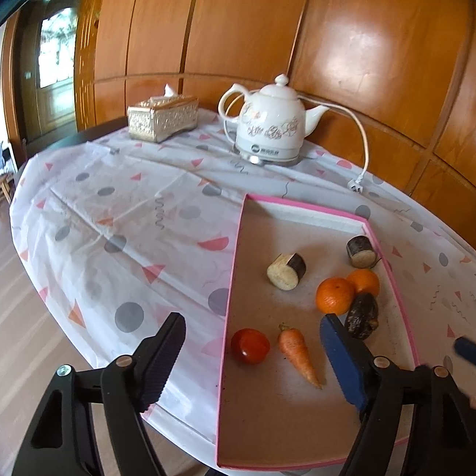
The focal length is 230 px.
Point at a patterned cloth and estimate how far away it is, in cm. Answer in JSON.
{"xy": [126, 220], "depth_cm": 26.3}
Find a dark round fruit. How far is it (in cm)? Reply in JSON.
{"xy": [362, 315], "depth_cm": 17.8}
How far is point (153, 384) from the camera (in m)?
0.07
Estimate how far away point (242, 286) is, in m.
0.22
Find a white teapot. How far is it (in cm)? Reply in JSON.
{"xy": [272, 125], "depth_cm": 37.5}
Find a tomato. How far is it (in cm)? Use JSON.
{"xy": [250, 346], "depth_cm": 15.9}
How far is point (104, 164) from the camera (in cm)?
36.3
